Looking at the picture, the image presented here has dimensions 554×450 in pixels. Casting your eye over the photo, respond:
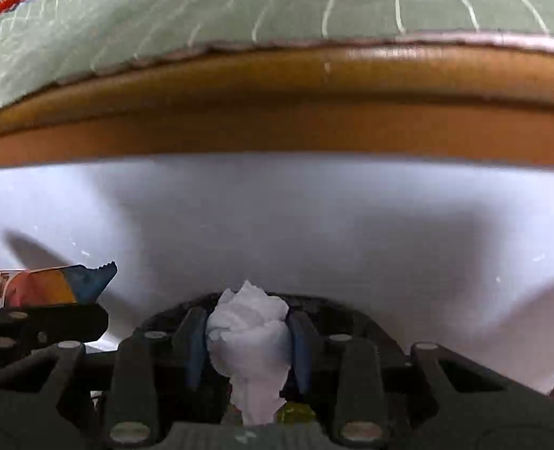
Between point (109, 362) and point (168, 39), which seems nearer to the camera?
point (109, 362)

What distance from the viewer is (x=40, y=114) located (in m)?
0.209

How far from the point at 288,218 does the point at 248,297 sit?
0.162 metres

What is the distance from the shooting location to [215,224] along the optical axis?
31.7cm

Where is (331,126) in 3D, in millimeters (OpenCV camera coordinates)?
(27, -47, 186)

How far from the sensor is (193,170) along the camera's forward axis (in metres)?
0.273

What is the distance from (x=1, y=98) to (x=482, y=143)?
0.283m

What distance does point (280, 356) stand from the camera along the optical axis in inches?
4.77

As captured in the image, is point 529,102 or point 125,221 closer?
point 529,102

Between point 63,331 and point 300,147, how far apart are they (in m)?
0.145

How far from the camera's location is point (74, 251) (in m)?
0.428

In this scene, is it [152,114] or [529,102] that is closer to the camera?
[529,102]

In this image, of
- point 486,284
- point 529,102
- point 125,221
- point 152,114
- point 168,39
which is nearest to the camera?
point 529,102

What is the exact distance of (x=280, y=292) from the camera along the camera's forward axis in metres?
0.378

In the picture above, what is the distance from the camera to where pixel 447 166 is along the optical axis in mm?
219

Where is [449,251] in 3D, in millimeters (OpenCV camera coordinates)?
(129, 20, 276)

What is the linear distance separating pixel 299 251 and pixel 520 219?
0.566 ft

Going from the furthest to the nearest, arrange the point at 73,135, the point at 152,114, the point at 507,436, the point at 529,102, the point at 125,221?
the point at 125,221 > the point at 73,135 > the point at 152,114 > the point at 529,102 > the point at 507,436

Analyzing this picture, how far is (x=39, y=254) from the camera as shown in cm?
47.2

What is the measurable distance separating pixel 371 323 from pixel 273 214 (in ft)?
0.433

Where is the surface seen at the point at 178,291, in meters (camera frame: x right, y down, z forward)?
(-0.110, 0.075, 0.433)

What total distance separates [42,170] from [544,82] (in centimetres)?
37.3

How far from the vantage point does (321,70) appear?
151 mm
